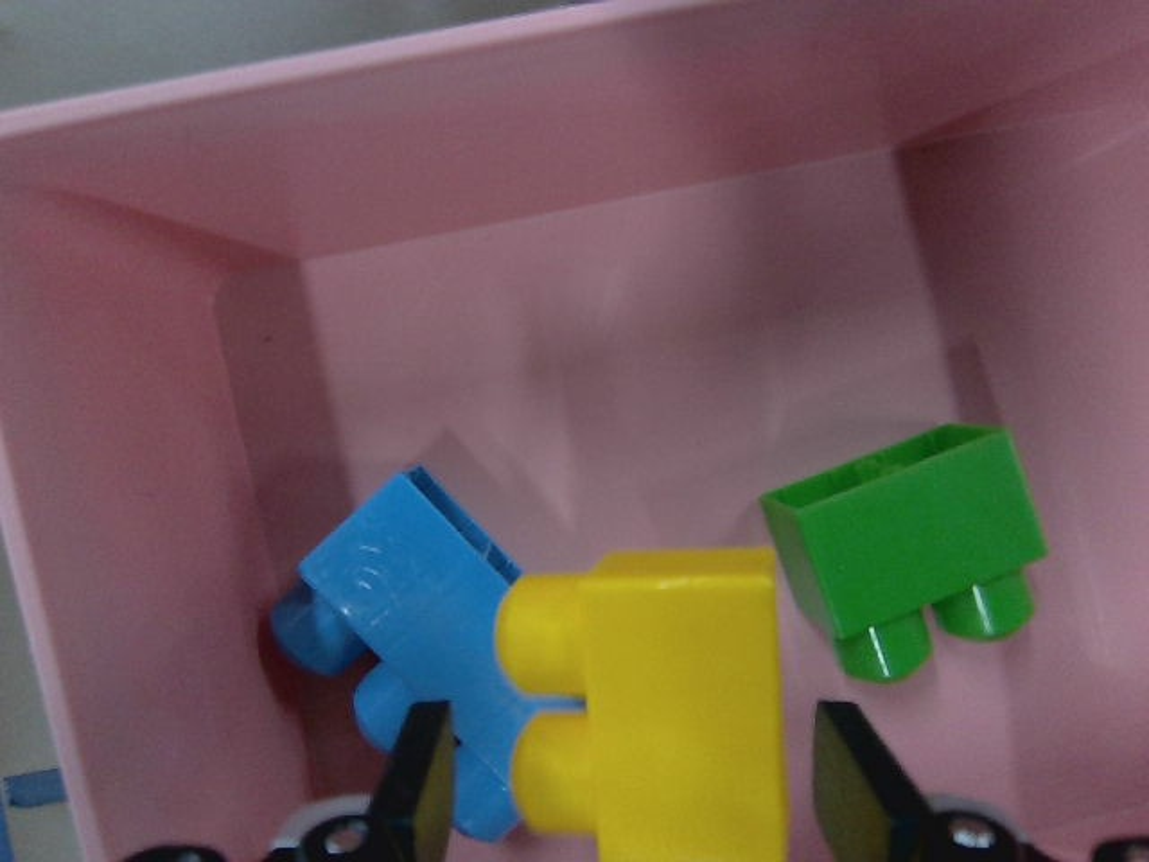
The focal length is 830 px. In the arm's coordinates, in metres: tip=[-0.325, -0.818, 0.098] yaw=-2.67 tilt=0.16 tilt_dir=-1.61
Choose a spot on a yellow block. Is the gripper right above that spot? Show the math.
Yellow block: at (668, 771)
Where the gripper would land: (643, 732)
Error right in the picture ≈ 0.002 m
Error up in the picture ≈ -0.002 m
Picture right, in the arm's axes = (cos(yaw), sin(yaw)) = (cos(-2.67), sin(-2.67)) = (-0.891, -0.454)
Picture up, in the arm's axes = (-sin(yaw), cos(yaw)) = (0.454, -0.891)
Move = error right · picture right + error up · picture up = 0.002 · (-0.891, -0.454) + (-0.002) · (0.454, -0.891) = (-0.003, 0.001) m
Goal = tip + move = (-0.325, -0.818) + (-0.003, 0.001) = (-0.328, -0.817) m
Distance to move = √((-0.003)² + 0.001²) = 0.003 m
Lined up (within 0.02 m)? 0.003 < 0.02, so yes
